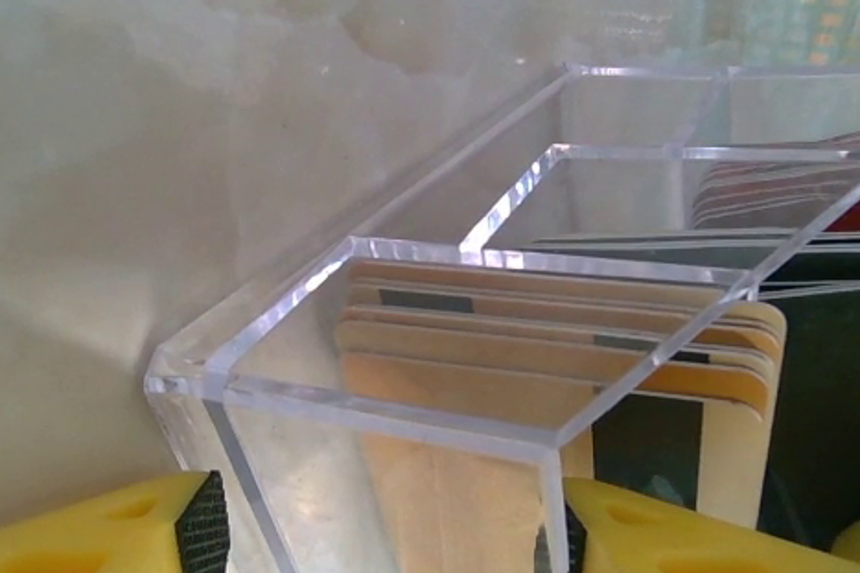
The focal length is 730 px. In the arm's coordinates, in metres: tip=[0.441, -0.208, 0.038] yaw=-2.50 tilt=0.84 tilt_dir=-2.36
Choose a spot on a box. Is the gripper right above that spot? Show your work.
Box: pixel (406, 352)
Where the gripper would land: (380, 510)
Offset right in the picture ~ 0.006 m
Offset up in the picture ~ 0.019 m
Picture right, in the arm's axes = (cos(yaw), sin(yaw)) = (cos(-2.50), sin(-2.50)) = (-0.801, -0.598)
Picture up, in the arm's axes = (-sin(yaw), cos(yaw)) = (0.598, -0.801)
Move = offset right * picture right + offset up * picture up = 0.006 * (-0.801, -0.598) + 0.019 * (0.598, -0.801) = (0.007, -0.019) m
Goal = tip + move = (0.441, -0.208) + (0.007, -0.019) = (0.448, -0.227) m
Distance to move = sqrt(0.007**2 + (-0.019)**2) = 0.02025 m
Lined up (within 0.02 m)? 0.02025 >= 0.02, so no
